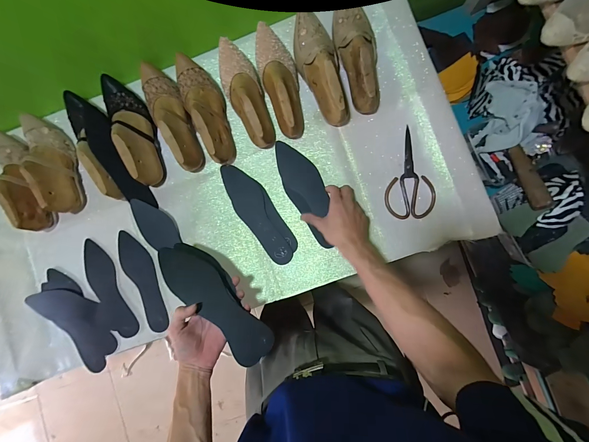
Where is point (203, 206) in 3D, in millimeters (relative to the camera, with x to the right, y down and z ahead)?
(-221, -35, 657)

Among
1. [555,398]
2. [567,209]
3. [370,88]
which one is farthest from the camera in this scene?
[555,398]

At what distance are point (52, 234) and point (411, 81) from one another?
0.955 m

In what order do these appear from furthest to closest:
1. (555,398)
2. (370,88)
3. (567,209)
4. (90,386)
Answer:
(90,386) > (555,398) > (567,209) > (370,88)

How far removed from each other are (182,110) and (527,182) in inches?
32.07

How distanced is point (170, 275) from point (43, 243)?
0.432 metres

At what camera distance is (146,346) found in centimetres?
152.2

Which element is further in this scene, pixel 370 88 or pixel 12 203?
pixel 12 203

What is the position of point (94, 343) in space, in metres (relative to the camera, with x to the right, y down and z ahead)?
(-0.486, 0.299, 0.661)

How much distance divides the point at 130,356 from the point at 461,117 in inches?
74.07

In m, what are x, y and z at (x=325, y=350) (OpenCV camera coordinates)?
(0.060, 0.255, 0.538)

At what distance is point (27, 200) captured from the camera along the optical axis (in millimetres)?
629

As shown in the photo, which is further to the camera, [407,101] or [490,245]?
[490,245]

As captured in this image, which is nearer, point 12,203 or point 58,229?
point 12,203

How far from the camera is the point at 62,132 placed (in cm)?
67.5

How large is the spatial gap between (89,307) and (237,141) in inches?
21.66

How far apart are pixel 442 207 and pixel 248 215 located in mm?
442

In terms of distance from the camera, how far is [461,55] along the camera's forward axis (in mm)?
737

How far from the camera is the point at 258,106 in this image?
23.23 inches

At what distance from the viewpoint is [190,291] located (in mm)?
524

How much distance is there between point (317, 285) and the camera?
62.9 cm

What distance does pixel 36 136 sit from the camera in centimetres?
63.8

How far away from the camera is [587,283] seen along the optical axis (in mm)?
666
